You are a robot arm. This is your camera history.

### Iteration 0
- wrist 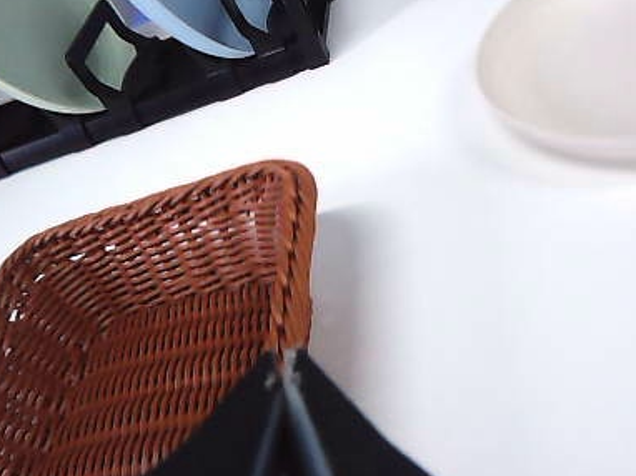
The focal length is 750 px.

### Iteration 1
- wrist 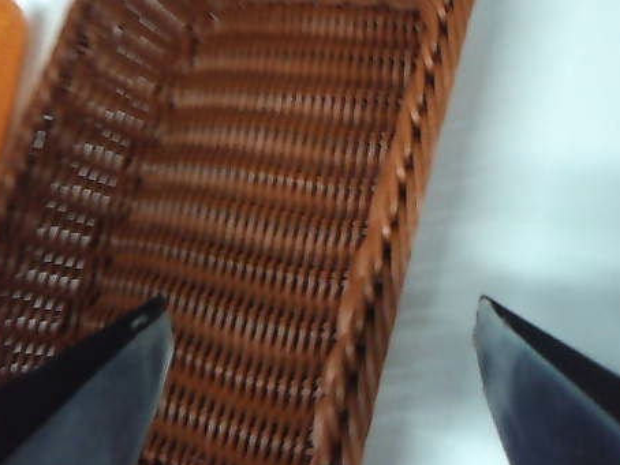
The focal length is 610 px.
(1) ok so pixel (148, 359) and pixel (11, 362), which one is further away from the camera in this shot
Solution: pixel (11, 362)
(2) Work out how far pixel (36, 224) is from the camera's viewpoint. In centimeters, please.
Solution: roughly 28.8 cm
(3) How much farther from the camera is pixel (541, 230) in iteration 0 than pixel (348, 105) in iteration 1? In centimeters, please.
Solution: 8.1 cm
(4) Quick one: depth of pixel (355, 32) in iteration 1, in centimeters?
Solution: roughly 29.3 cm
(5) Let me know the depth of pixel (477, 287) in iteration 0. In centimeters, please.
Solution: roughly 35.5 cm
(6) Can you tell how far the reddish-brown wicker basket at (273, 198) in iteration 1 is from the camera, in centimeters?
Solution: roughly 28.3 cm
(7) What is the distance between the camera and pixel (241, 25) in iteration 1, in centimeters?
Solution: roughly 32.4 cm
